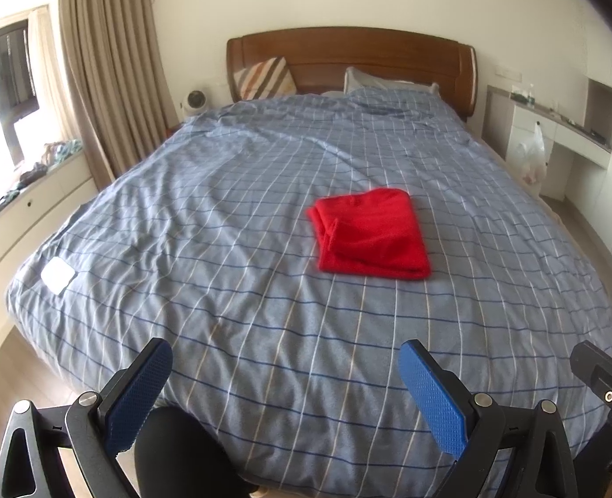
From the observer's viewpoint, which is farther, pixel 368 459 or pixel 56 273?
pixel 56 273

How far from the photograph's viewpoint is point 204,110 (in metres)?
1.95

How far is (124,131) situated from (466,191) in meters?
2.20

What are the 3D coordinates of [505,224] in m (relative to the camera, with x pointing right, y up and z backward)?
(0.475, 0.064, -0.516)

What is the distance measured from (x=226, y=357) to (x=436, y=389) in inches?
11.98

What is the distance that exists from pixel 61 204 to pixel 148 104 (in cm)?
113.4

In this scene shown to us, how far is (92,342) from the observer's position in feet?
1.09

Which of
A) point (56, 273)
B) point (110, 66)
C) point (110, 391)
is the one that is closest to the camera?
point (110, 391)

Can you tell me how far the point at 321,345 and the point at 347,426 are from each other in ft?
0.36

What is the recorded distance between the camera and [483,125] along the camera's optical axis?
1687mm

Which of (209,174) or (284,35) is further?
(284,35)

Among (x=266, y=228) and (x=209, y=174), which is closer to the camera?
(x=266, y=228)

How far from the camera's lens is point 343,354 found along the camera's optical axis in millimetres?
321

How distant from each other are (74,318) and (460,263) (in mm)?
731

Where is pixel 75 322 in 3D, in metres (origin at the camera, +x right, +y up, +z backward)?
(-0.429, -0.134, -0.357)

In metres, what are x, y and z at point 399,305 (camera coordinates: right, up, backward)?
(0.137, -0.080, -0.374)

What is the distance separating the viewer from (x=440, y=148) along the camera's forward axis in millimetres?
926

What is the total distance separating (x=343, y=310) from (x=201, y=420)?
243 mm

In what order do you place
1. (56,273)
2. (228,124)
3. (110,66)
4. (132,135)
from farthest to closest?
(132,135), (110,66), (228,124), (56,273)

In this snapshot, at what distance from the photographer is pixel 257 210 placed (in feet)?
1.92

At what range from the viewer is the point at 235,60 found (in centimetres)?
164.3

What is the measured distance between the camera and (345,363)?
1.023 feet

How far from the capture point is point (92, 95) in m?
1.23
